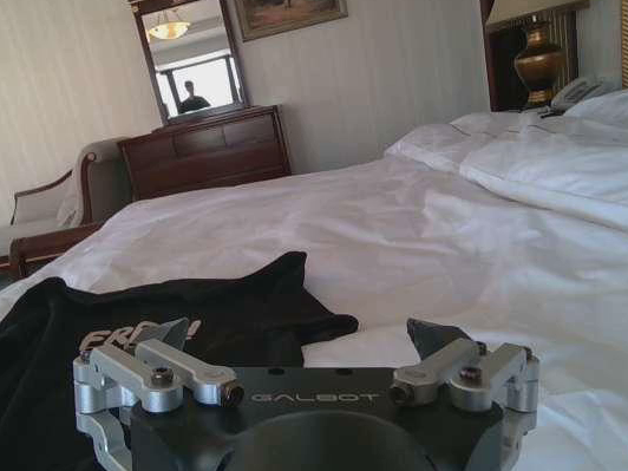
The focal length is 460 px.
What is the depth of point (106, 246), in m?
1.22
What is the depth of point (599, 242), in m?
0.58
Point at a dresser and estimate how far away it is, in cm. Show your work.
Location: (233, 148)
Endpoints: (128, 169), (283, 138)
Apparent size = sqrt((283 - 128)^2 + (169 - 138)^2) = 158 px
True size ≈ 113.4 cm
Depth = focal length * true size / apparent size = 460 * 113.4 / 158 = 330.2 cm
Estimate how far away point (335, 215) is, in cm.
98.4
